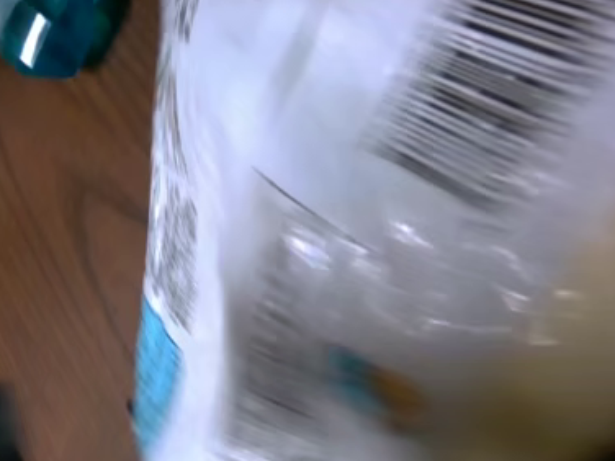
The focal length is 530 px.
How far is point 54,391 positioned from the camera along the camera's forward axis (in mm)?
265

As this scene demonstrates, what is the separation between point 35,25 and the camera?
19.9 centimetres

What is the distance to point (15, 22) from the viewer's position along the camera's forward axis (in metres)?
0.201

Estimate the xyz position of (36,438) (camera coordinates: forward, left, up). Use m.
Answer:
(0.277, 0.151, -0.117)

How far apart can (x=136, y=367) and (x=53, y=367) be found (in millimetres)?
68

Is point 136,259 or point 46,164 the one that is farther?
point 46,164

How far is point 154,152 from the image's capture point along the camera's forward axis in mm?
213

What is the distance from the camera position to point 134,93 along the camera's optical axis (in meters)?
0.218

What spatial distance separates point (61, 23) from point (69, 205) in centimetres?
8.7

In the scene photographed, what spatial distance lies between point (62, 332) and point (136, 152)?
10.8 cm

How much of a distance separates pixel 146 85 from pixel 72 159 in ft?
0.201

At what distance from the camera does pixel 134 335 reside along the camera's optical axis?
0.754 feet

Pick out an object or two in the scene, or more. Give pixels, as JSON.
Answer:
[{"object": "bag", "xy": [357, 255]}]

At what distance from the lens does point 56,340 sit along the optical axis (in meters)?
0.261

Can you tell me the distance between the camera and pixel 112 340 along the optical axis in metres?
0.238

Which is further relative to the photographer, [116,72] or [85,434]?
[85,434]

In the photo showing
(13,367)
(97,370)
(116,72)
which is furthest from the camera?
(13,367)

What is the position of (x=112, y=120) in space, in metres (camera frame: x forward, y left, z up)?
(0.227, 0.088, 0.050)
